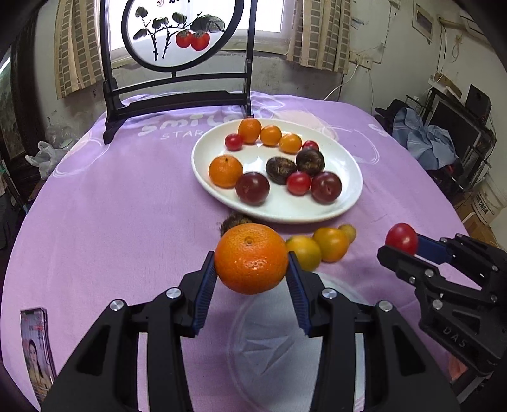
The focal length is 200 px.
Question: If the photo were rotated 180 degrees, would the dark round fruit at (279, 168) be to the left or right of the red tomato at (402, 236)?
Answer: right

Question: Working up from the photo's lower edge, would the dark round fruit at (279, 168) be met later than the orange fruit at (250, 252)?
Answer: yes

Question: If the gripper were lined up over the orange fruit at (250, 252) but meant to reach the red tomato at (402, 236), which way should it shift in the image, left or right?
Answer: right

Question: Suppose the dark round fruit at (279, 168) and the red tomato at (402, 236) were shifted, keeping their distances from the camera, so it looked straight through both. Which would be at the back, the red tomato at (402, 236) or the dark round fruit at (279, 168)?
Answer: the dark round fruit

